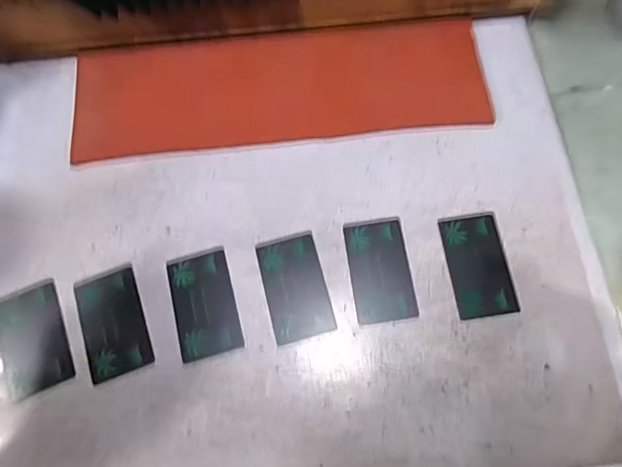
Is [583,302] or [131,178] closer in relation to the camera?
[583,302]

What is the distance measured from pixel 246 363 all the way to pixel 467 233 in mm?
208

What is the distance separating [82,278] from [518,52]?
45.1 centimetres

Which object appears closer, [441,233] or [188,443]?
[188,443]

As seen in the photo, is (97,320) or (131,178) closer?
(97,320)

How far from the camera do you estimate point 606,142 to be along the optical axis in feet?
1.215

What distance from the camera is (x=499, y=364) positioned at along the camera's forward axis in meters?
0.315

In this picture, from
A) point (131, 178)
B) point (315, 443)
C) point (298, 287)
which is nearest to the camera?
point (315, 443)

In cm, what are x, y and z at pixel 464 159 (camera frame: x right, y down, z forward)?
(13.8, -6.6, 37.6)

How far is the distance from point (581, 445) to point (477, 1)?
393 millimetres

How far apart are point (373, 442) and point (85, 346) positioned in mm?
235

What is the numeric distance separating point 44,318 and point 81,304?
0.029 metres

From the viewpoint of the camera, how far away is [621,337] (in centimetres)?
31.3

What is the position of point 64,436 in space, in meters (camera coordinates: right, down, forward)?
(-0.182, 0.151, 0.328)

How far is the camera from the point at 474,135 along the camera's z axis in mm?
382

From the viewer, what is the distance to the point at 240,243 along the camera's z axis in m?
0.366

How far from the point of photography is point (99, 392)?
337mm

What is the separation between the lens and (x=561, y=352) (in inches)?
12.32

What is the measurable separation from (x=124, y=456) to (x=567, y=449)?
0.319 meters

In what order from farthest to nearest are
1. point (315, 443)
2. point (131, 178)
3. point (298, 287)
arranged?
point (131, 178) → point (298, 287) → point (315, 443)

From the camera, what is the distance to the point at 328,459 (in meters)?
0.305

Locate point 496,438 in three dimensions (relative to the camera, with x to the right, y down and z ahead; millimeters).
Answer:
(134, 147, 296)

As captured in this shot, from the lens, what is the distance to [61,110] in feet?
1.376
